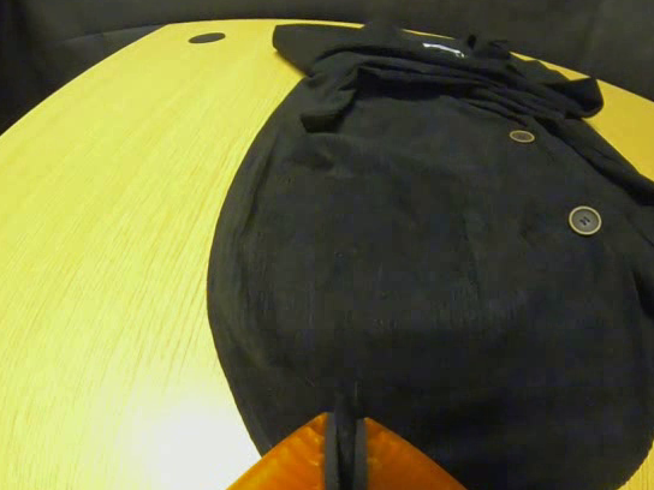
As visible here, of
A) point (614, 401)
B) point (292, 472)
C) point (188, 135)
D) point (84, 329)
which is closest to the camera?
point (292, 472)

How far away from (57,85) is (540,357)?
1013 mm

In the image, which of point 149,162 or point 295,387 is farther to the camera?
point 149,162

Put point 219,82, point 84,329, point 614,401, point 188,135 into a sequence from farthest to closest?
point 219,82 > point 188,135 > point 84,329 > point 614,401

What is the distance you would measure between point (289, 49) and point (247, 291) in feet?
1.02

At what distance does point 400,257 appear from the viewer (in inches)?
6.90

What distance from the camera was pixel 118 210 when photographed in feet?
0.67

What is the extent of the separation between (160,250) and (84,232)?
2.25 inches

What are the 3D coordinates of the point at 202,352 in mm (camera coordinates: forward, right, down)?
(147, -53, 50)

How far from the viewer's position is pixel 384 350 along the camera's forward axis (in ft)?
0.47

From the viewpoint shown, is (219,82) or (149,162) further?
(219,82)

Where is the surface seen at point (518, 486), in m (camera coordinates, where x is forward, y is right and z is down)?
(0.103, 0.071, 0.103)

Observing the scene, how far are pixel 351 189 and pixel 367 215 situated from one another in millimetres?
24

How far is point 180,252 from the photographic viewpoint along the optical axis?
0.18 metres

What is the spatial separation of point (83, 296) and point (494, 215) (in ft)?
0.73

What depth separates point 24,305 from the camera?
0.504 ft

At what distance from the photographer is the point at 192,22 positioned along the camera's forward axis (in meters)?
0.52

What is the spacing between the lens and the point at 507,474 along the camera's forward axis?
0.350ft

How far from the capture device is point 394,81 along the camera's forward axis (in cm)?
28.0

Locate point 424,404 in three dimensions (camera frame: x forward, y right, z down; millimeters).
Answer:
(129, 37, 68)

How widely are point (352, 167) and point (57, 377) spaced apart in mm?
202

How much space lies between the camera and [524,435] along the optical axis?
0.12 metres

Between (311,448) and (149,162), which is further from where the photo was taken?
(149,162)
